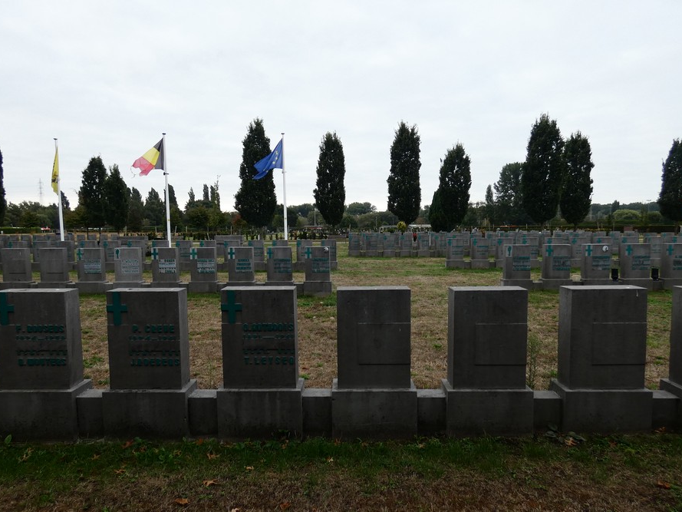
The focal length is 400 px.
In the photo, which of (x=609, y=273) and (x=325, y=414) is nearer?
(x=325, y=414)

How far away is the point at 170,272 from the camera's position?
12346 mm

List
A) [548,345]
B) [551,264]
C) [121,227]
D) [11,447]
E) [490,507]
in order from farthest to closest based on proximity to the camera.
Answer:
1. [121,227]
2. [551,264]
3. [548,345]
4. [11,447]
5. [490,507]

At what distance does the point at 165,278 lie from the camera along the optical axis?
12422 millimetres

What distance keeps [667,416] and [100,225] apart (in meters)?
56.0

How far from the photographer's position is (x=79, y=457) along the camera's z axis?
3508mm

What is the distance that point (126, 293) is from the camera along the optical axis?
12.4 ft

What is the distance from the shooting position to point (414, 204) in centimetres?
4961

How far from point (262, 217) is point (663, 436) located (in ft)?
152

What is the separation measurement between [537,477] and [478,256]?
16.1 metres

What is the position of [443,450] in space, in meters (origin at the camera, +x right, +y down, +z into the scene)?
(0.89, 1.69, 3.52)

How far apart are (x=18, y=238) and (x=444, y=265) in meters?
30.0

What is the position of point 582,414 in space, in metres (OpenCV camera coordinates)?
(2.28, 1.50, 3.83)

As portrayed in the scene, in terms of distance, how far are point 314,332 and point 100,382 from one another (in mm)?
3627

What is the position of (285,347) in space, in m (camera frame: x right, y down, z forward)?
(-0.53, 0.87, 3.84)

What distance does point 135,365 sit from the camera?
384 centimetres

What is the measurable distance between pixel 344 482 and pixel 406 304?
1.56 meters

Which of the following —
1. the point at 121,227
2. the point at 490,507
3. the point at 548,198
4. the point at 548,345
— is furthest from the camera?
the point at 121,227

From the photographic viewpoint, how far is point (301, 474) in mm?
3226

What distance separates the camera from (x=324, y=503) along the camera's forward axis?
112 inches

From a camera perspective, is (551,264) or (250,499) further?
(551,264)

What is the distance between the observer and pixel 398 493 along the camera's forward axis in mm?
2959

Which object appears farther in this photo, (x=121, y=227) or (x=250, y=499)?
(x=121, y=227)
